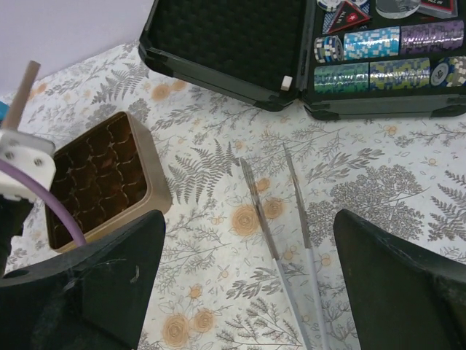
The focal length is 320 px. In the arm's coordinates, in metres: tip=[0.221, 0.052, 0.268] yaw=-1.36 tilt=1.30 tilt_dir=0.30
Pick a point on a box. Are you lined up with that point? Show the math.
Box: at (103, 164)
Going straight down, the gripper lands at: (322, 277)
Error right in the picture ≈ -0.335 m
Error up in the picture ≈ 0.185 m
Picture right, in the arm's axes = (cos(yaw), sin(yaw)) = (cos(-1.36), sin(-1.36)) = (0.209, -0.978)
Picture up, in the arm's axes = (-sin(yaw), cos(yaw)) = (0.978, 0.209)
Move = error right · picture right + error up · picture up = -0.335 · (0.209, -0.978) + 0.185 · (0.978, 0.209) = (0.111, 0.366) m
New position = tip + move = (0.221, 0.052) + (0.111, 0.366) = (0.332, 0.418) m
Length of the move = √(0.111² + 0.366²) = 0.382 m
Lined up (within 0.02 m)? 0.382 ≥ 0.02, so no
